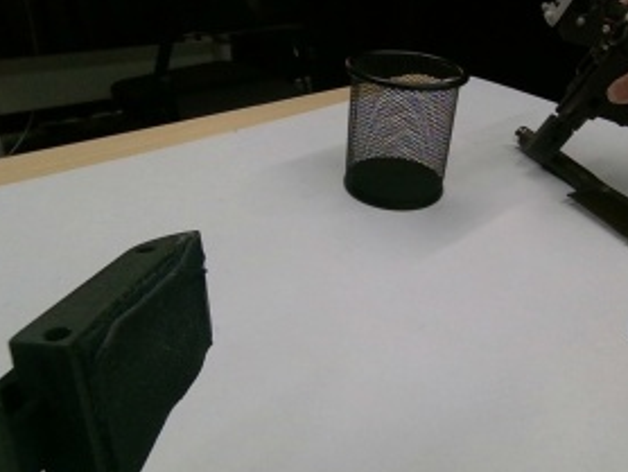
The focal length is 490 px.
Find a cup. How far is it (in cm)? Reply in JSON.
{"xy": [403, 145], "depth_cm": 35.1}
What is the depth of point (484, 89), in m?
0.675
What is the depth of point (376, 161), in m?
0.361
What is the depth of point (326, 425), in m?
0.219
